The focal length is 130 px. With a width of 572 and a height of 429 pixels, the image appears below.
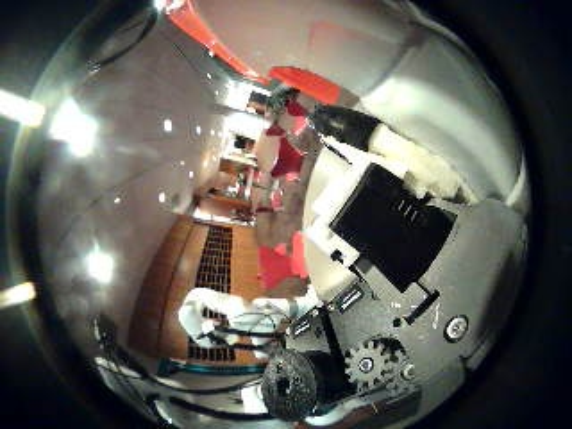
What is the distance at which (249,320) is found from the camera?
39.2 cm

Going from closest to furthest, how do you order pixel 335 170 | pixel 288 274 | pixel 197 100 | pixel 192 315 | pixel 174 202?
pixel 192 315 < pixel 335 170 < pixel 288 274 < pixel 197 100 < pixel 174 202

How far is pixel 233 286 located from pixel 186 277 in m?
1.096

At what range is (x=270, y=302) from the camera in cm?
54.2

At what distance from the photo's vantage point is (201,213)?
14.493ft

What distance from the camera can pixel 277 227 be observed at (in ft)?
9.180

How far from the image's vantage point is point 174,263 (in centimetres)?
249.0

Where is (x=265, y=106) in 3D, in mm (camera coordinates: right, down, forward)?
(-643, -3846, 4085)

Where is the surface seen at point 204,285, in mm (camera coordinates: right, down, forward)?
(-1753, 1634, 2514)

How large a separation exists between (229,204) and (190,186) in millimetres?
1563

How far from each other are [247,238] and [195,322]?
12.794 feet

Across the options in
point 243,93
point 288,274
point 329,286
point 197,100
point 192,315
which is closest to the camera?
point 192,315

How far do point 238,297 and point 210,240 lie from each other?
140.80 inches

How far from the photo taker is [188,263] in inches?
106.35

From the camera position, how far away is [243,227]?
440.4 centimetres

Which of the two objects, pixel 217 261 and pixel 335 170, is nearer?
pixel 335 170

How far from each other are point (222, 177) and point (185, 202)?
237.0cm

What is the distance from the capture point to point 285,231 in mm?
2429

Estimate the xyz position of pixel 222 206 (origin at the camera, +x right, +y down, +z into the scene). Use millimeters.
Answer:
(-2183, -203, 4610)

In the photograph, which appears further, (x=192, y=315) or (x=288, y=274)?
(x=288, y=274)

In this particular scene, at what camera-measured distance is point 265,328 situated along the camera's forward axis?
0.407 m

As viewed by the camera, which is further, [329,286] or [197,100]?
[197,100]

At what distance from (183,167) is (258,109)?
3.377 m
